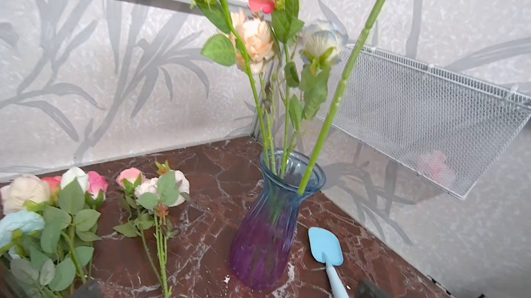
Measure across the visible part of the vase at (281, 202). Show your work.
Real size ≈ 23.4 cm
Edge pixels: (253, 289), (298, 152)
Apparent size = √((298 − 253)² + (289 − 152)²) = 144 px
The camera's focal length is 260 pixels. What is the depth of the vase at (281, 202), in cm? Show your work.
Distance = focal length × real size ÷ apparent size = 260 × 23.4 ÷ 144 = 42.2 cm
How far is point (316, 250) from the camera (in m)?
0.55
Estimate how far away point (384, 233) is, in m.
0.70
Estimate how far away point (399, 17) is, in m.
0.60
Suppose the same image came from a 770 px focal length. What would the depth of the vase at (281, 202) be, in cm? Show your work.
Distance = focal length × real size ÷ apparent size = 770 × 23.4 ÷ 144 = 125.1 cm
